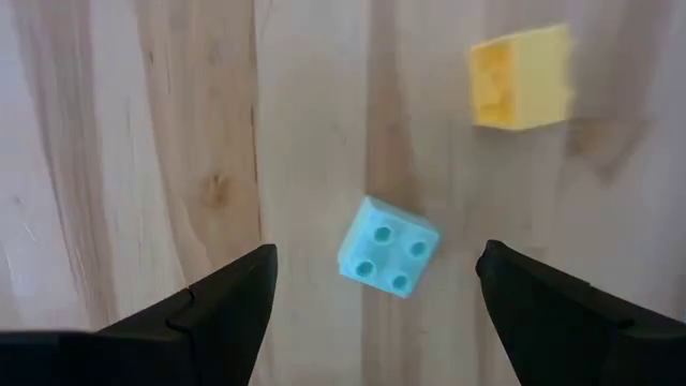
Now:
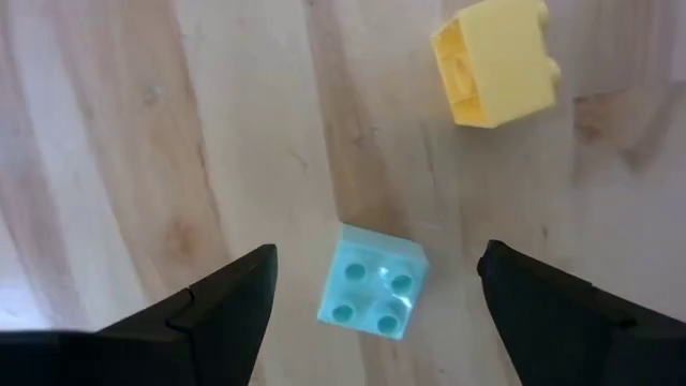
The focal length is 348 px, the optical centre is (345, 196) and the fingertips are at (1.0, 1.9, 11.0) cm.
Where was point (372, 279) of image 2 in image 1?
[394, 243]
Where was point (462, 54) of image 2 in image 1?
[502, 69]
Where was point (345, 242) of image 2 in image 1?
[376, 211]
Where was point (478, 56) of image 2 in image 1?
[518, 73]
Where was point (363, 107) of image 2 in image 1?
[405, 96]
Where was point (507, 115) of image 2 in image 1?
[532, 122]
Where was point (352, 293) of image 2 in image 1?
[375, 253]
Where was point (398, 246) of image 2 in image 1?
[415, 218]
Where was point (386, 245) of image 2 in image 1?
[407, 216]
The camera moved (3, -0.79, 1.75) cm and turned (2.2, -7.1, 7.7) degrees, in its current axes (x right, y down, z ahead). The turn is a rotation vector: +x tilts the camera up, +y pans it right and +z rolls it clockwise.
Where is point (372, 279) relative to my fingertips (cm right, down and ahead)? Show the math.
Same point in image 1: (394, 243)
Lens distortion: small
With the camera's turn undone = (394, 243) rotated by (-2.2, 7.1, -7.7) degrees = (446, 248)
Shift in x = 446 - 372 = 74 px
Pixels from centre = 446 - 345 = 101 px
Depth = (focal length * move right - pixels from centre * move ahead) / shift = (348 * 3 - 101 * 1.75) / 74 = (1044 - 176.75) / 74 = 867.25 / 74 = 11.7 cm
Right of the camera = (x - centre x) * depth / focal length = (372 - 345) * 11.7 / 348 = 0.9 cm
Down from the camera = (y - centre y) * depth / focal length = (279 - 196) * 11.7 / 348 = 2.8 cm
Offset = (right, down, depth) - fingertips = (0.9, 2.8, 11.7) - (1.0, 1.9, 11.0) = (-0.1, 0.9, 0.7) cm
Would closing now pinch that exact spot? maybe
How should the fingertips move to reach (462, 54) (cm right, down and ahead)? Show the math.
Same point in image 1: (502, 69)
Lens distortion: small
With the camera's turn undone = (502, 69) rotated by (-2.2, 7.1, -7.7) degrees = (535, 53)
Shift in x = 535 - 462 = 73 px
Pixels from centre = 535 - 345 = 190 px
Depth = (focal length * move right - pixels from centre * move ahead) / shift = (348 * 3 - 190 * 1.75) / 73 = (1044 - 332.5) / 73 = 711.5 / 73 = 9.7 cm
Right of the camera = (x - centre x) * depth / focal length = (462 - 345) * 9.7 / 348 = 3.3 cm
Down from the camera = (y - centre y) * depth / focal length = (54 - 196) * 9.7 / 348 = -4.0 cm
Offset = (right, down, depth) - fingertips = (3.3, -4.0, 9.7) - (1.0, 1.9, 11.0) = (2.3, -5.9, -1.3) cm
Would closing now pinch that exact spot? no
